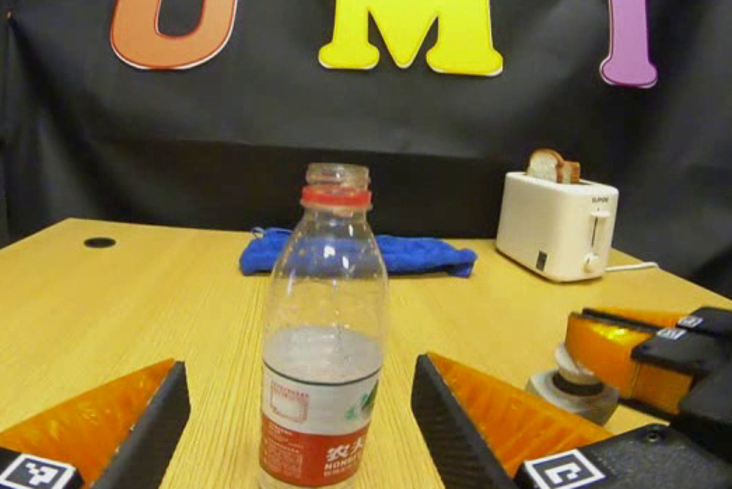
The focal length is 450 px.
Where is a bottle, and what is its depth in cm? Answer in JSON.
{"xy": [322, 328], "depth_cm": 15.8}
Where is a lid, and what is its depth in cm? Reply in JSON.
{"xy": [574, 381], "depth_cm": 19.8}
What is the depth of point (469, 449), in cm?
8.7
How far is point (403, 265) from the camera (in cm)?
56.7
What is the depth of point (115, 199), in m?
0.77
